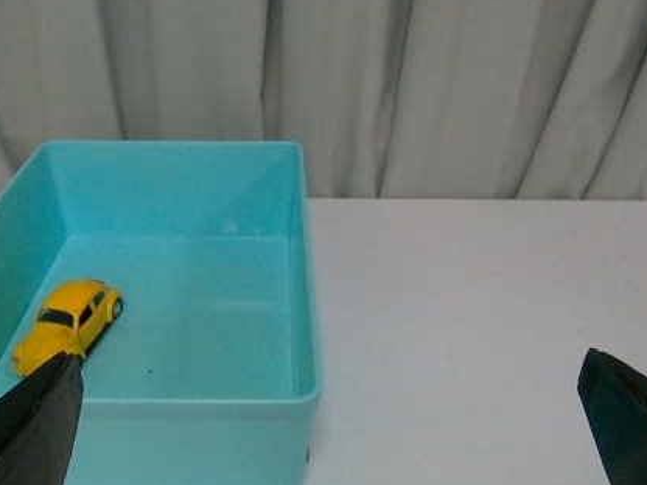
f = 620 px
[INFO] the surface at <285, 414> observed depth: 0.30 m.
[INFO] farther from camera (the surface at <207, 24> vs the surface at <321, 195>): The surface at <321, 195>.
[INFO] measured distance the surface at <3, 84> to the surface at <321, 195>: 0.34 m.
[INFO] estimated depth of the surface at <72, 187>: 0.55 m.
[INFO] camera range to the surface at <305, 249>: 0.41 m.
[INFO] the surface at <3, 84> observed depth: 0.57 m.
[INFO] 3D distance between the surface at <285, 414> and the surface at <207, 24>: 0.38 m.
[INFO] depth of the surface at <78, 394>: 0.10 m.
